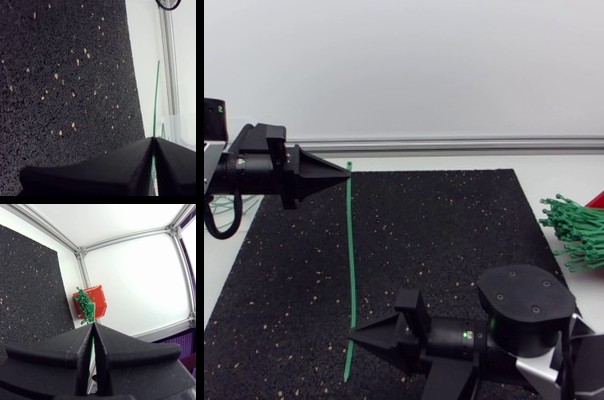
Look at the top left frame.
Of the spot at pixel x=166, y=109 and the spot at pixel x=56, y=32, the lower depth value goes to the spot at pixel x=56, y=32.
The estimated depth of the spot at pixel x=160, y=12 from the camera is 0.59 meters.
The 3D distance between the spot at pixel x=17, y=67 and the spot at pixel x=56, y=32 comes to 0.06 meters.
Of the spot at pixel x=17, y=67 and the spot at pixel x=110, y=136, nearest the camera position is the spot at pixel x=17, y=67.
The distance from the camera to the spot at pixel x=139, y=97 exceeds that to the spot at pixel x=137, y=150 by 0.35 meters.
